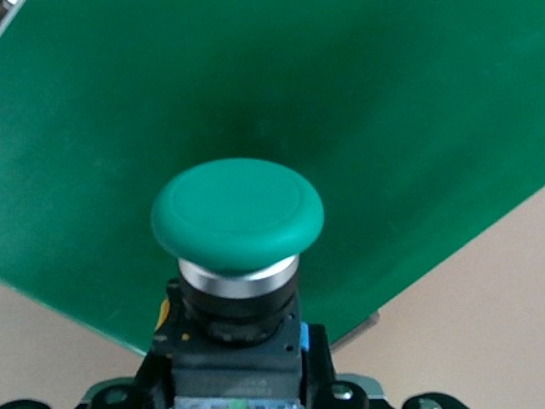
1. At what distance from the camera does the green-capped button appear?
103 mm
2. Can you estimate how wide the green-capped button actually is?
37 mm
